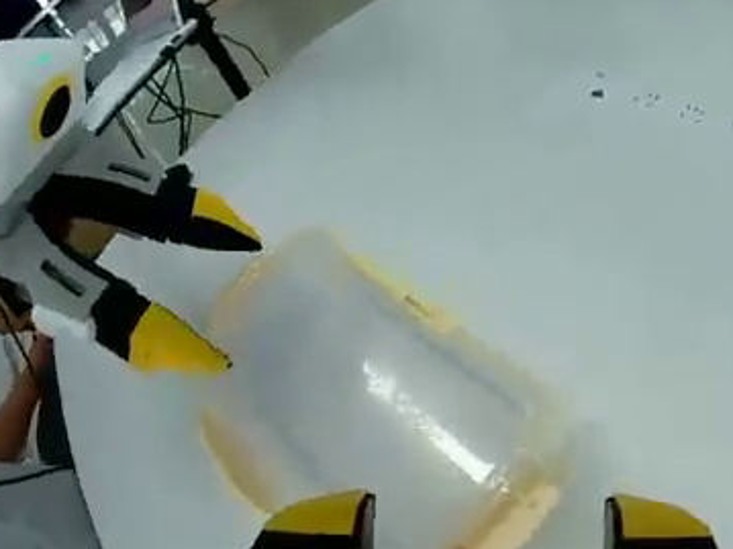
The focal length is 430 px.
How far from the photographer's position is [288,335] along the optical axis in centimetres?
30.0

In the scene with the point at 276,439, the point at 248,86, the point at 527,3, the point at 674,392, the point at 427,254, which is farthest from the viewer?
the point at 248,86

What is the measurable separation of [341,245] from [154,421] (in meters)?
0.22

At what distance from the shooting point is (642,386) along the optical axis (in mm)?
177

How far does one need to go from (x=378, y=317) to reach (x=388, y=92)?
27.2cm

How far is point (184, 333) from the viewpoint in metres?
0.18

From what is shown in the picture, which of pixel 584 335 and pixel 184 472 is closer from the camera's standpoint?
pixel 584 335

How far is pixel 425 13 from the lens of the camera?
54.5 centimetres

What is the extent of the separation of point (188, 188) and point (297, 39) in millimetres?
3313

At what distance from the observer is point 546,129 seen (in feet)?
1.00

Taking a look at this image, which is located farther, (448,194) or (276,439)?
(448,194)

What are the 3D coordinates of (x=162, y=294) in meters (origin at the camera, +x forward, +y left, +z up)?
(0.412, 0.214, -0.019)

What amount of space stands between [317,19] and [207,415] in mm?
3613

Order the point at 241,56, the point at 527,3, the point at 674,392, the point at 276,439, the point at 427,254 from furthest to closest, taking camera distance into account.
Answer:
1. the point at 241,56
2. the point at 527,3
3. the point at 427,254
4. the point at 276,439
5. the point at 674,392

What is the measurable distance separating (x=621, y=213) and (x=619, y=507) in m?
0.21

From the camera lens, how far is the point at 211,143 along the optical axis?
0.56m

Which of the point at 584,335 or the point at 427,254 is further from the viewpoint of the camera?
the point at 427,254

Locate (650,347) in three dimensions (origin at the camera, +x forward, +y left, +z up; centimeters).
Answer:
(18.5, -14.5, -3.9)

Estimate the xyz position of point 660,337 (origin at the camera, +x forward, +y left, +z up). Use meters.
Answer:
(0.185, -0.151, -0.033)

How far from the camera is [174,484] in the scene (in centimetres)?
27.9

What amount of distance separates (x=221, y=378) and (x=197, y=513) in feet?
0.34

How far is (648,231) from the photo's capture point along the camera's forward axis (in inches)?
8.69

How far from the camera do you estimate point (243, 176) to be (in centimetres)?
45.9
